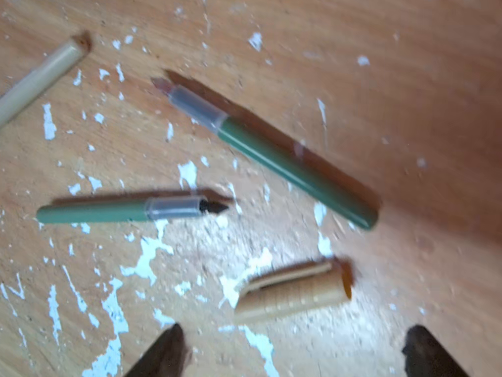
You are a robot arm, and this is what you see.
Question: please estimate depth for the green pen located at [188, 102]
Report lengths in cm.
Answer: 16 cm

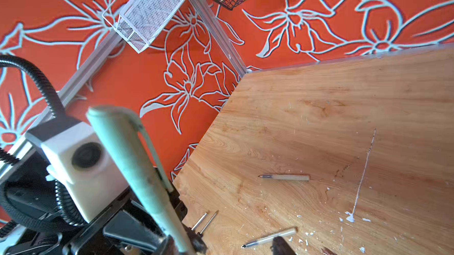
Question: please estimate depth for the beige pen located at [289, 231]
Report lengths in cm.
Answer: 33 cm

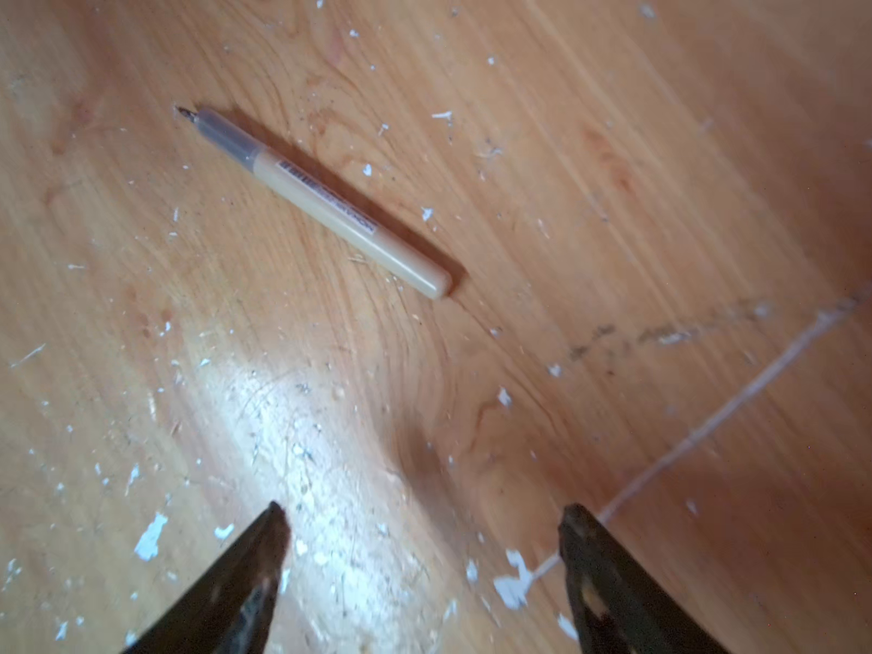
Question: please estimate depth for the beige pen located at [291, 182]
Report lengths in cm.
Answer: 13 cm

